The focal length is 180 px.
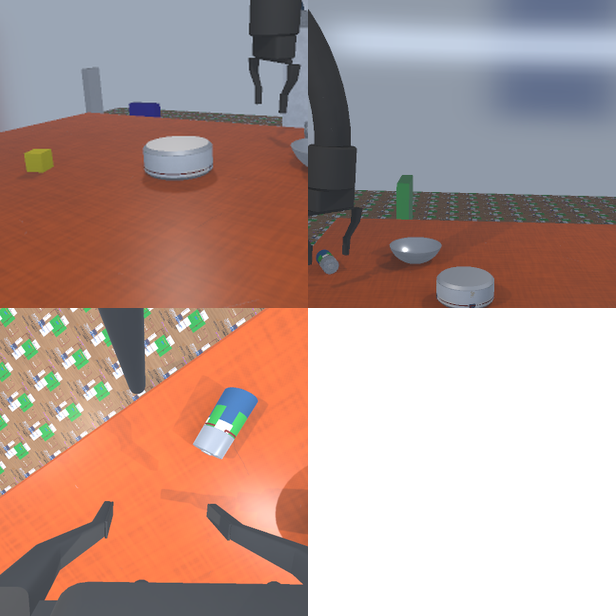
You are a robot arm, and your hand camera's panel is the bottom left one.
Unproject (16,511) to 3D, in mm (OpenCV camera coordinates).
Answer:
(-140, 51, 166)

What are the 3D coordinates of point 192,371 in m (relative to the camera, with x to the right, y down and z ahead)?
(0.032, -0.076, 0.153)

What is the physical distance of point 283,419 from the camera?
0.537 ft

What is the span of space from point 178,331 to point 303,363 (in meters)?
0.95

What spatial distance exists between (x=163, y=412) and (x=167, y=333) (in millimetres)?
966

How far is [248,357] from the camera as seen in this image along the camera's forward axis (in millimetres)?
154

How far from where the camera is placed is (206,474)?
0.17 metres

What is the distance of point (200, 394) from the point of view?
0.514ft

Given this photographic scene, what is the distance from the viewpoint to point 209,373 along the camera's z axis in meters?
0.15

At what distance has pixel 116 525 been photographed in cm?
17.3

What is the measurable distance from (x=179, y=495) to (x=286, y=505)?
0.323ft

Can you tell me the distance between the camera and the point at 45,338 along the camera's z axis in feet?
2.88

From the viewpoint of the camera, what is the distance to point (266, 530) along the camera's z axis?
18.0 centimetres

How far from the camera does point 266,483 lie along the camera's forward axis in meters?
0.17

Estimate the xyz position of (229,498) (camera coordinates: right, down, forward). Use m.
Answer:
(0.069, 0.034, 0.173)
